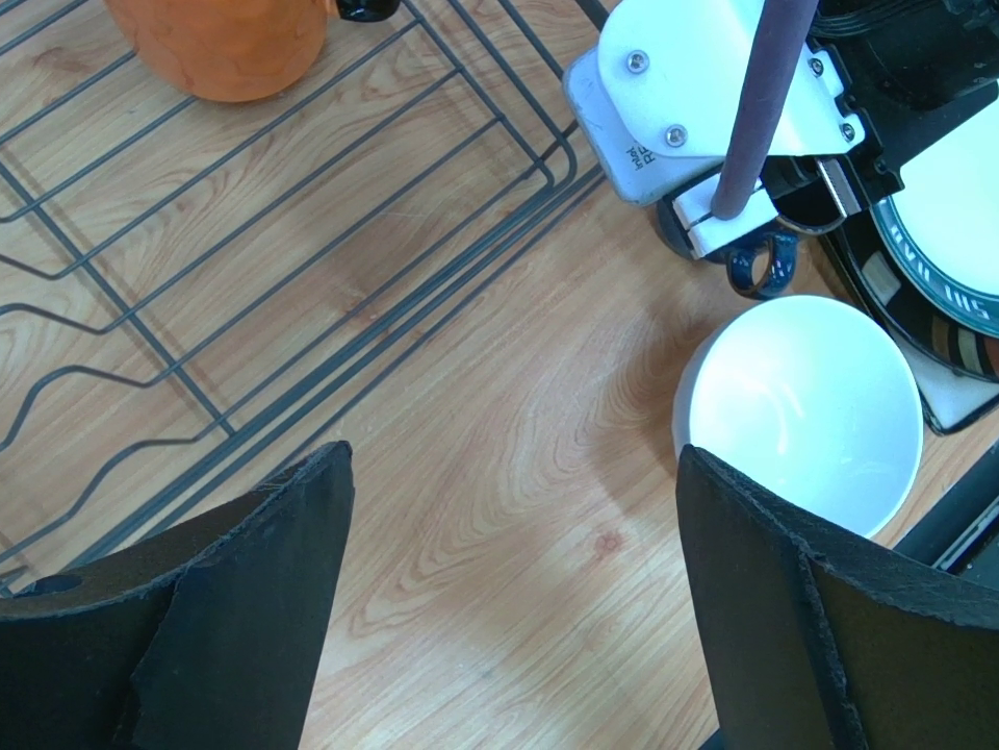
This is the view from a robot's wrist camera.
Is the dish rack located at <25, 243> found on the right side of the jaws from the camera's view? Answer: Nope.
Depth of the orange mug from the viewer? Answer: Roughly 26.3 centimetres from the viewpoint.
How far must I push the gripper forward so the fingertips line up with the small white bowl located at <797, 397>? Answer: About 14.6 centimetres along the axis.
if the hand moves 6.9 centimetres straight ahead, does it still fall short of the dish rack located at <25, 243> Answer: Yep.
Should the TCP slide left or right to align with the orange mug? Answer: Hmm, left.
I'm aiming for the small white bowl: left or right from here? Answer: Right.
